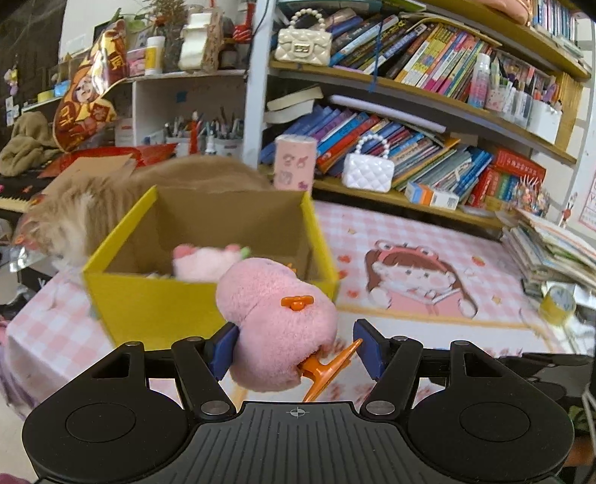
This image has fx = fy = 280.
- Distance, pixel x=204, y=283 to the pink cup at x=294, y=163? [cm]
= 38.4
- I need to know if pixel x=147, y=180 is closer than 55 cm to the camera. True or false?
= true
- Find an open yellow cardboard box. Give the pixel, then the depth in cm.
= x=154, y=299, 22.1 cm
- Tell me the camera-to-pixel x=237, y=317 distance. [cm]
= 12.7
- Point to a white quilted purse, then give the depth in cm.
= x=367, y=173, 66.0 cm
